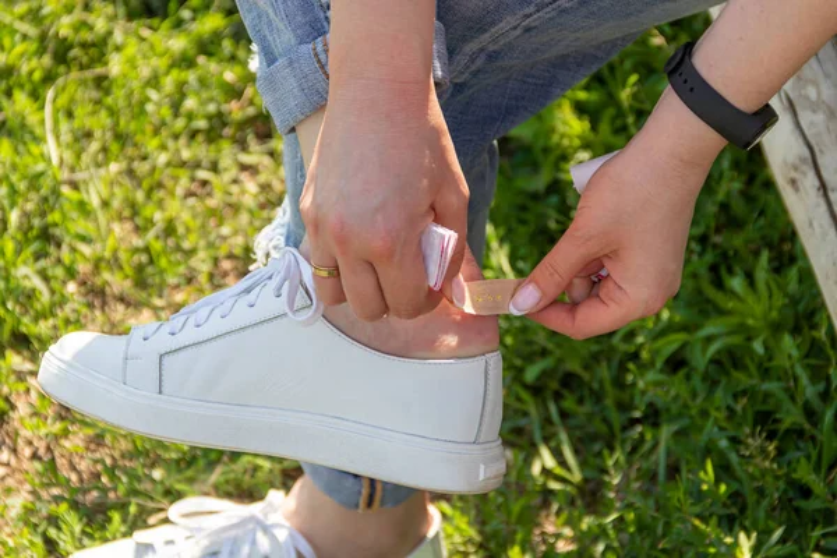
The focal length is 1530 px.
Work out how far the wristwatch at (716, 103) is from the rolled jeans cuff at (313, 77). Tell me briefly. Just about 0.209 m.
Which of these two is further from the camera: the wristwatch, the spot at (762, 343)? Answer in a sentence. The spot at (762, 343) is further away.
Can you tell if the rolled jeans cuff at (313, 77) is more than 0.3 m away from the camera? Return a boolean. True
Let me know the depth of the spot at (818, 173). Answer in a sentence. Its depth is about 0.994 m.
